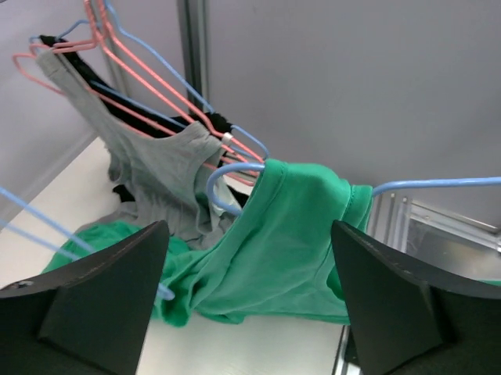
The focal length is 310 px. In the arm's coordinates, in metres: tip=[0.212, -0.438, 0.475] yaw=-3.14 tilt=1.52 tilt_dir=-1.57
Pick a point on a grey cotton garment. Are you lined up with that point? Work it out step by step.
Grey cotton garment: at (162, 171)
Going straight down, the gripper lands at: (236, 363)
Offset right in the image ≈ -0.120 m
Offset up in the image ≈ 0.218 m
Image right, in the arm's axes = (cos(yaw), sin(yaw)) = (cos(-3.14), sin(-3.14)) = (-1.000, -0.002)
Image up, in the arm's axes = (-sin(yaw), cos(yaw)) = (0.002, -1.000)
Move = offset right × image right + offset up × image up = -0.120 × (-1.000, -0.002) + 0.218 × (0.002, -1.000) = (0.120, -0.218) m
Target = tip + move = (0.212, -0.438) + (0.120, -0.218) = (0.332, -0.656) m
Length of the move = √(0.120² + (-0.218)²) = 0.249 m
Lined up (within 0.02 m)? 0.249 ≥ 0.02, so no
